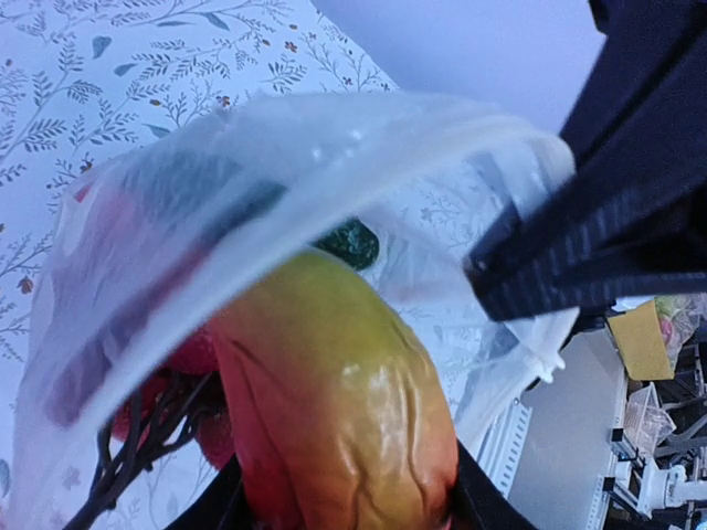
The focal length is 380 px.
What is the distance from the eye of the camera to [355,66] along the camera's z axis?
1.408 ft

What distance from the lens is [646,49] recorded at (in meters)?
0.049

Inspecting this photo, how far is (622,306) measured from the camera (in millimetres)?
332

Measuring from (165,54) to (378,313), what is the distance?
13.62 inches

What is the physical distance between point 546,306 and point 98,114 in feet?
1.059

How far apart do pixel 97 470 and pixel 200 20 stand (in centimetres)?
41.2

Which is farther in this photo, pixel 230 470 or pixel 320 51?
pixel 320 51

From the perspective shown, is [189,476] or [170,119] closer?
[189,476]

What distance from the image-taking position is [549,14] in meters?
0.356

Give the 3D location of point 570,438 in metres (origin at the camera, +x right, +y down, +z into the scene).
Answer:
(0.359, 0.291, 0.494)

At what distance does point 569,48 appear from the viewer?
1.239 ft

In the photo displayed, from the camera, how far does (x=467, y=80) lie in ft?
1.557

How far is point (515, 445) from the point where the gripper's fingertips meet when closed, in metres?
0.421

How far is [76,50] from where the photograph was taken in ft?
0.775

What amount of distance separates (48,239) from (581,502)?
0.812m

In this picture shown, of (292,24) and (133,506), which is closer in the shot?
(133,506)

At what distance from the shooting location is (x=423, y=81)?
0.500 metres

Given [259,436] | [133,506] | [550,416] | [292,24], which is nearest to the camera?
[259,436]

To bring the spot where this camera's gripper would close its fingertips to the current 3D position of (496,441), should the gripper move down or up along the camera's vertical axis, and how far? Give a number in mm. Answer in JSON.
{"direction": "down", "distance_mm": 164}

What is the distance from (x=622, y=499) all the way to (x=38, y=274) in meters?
1.063

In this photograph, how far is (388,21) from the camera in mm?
449

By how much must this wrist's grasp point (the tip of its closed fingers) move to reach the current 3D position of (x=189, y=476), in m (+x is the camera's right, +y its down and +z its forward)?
(-0.111, 0.098, 0.121)

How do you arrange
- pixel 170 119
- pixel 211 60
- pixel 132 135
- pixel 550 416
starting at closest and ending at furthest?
pixel 132 135 < pixel 170 119 < pixel 211 60 < pixel 550 416

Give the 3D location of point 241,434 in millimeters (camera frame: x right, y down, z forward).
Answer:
(-19, 31, 60)

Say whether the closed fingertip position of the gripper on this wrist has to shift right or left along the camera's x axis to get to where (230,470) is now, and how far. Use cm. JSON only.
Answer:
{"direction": "left", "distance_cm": 2.7}

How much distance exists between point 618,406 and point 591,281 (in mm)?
859

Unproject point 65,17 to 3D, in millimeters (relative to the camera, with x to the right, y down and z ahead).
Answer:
(-268, -229, 232)
